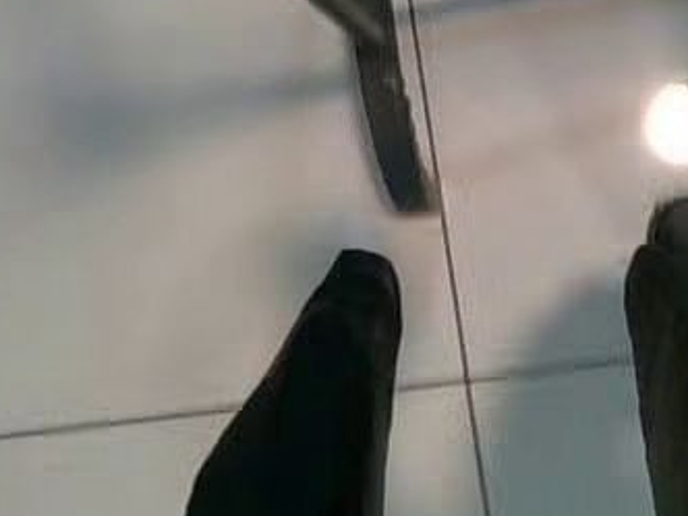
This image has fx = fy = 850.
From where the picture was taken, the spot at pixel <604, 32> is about 55.2 cm away.
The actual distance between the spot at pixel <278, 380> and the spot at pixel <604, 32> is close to 53.4 cm.
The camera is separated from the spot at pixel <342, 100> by 59.8 cm.
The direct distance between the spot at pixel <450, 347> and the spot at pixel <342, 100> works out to 19.3 cm.
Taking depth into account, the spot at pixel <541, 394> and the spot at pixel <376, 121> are 22.6 cm apart.
